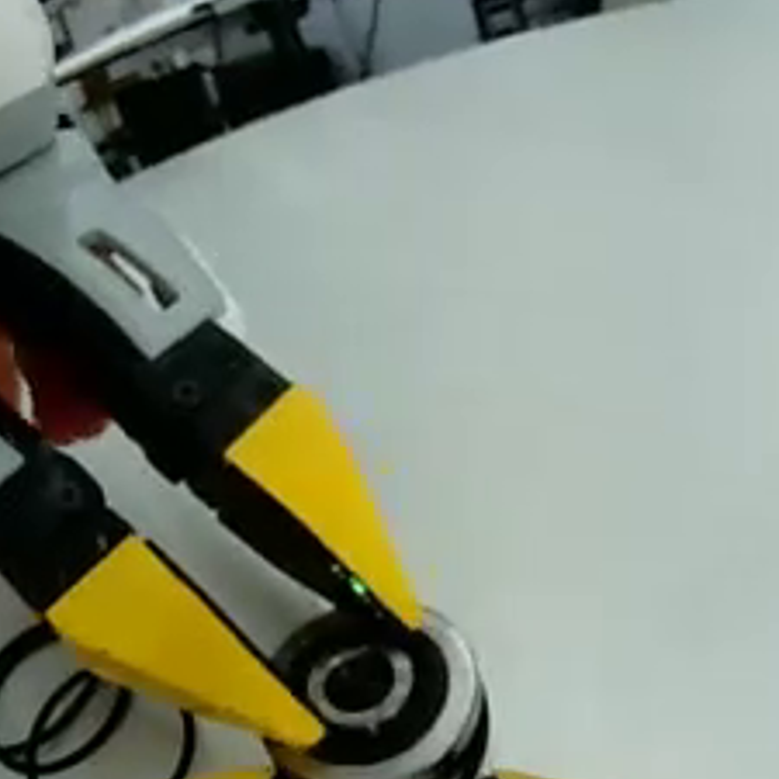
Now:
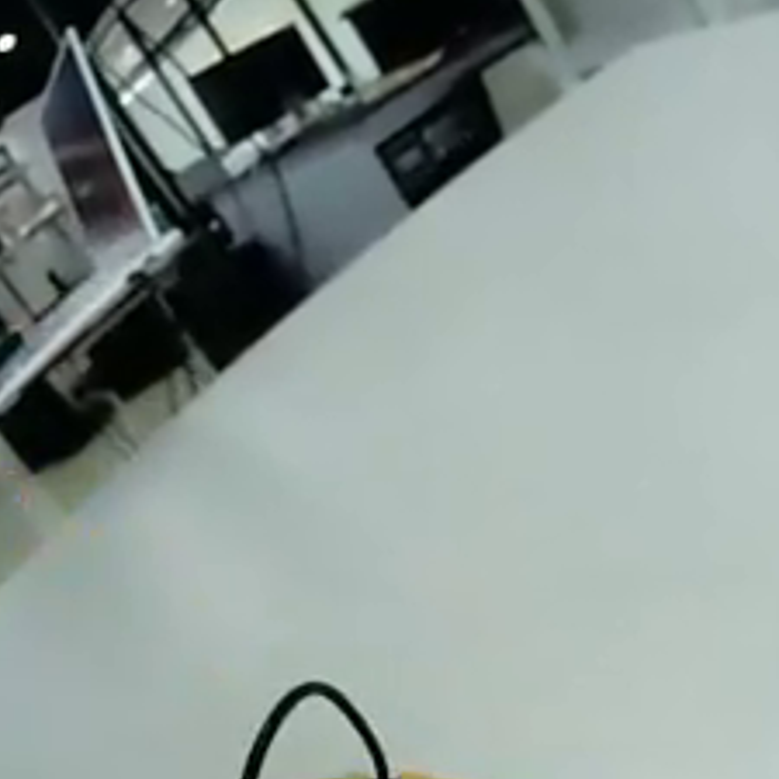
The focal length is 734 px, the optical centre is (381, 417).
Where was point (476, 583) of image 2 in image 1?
[460, 353]
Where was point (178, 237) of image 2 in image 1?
out of view
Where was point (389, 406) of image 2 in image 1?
[417, 182]
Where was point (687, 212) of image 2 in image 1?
out of view
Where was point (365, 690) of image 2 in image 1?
hidden
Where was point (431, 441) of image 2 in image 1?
[452, 219]
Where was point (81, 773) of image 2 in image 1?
out of view
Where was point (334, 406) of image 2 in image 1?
[358, 170]
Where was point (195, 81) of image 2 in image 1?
out of view
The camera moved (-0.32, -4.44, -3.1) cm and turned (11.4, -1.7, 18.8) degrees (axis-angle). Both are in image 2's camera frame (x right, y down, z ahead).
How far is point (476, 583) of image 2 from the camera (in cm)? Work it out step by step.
Match in image 1: (460, 353)
Lens distortion: small
With the camera's turn undone = (460, 353) rotated by (-11.4, 1.7, -18.8) degrees = (481, 471)
Parallax in y = 471 - 583 = -112 px
Pixels from centre = 471 - 417 = 54 px
Depth = (focal length × move down - pixels from centre × move ahead) / parallax = (734 × (-4.44) - 54 × (-3.1)) / (-112) = (-3258.96 - (-167.4)) / (-112) = -3091.56 / (-112) = 27.6 cm
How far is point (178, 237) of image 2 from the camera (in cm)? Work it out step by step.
Match in image 1: out of view, so can't triangulate
Depth ≈ 69.6 cm
